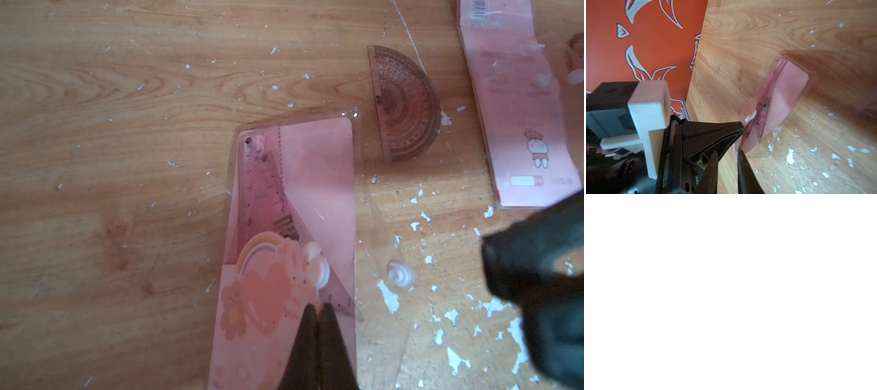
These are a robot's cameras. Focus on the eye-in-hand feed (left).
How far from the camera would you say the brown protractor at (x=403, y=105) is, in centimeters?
19.5 cm
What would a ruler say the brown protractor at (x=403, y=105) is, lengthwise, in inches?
3.6 in
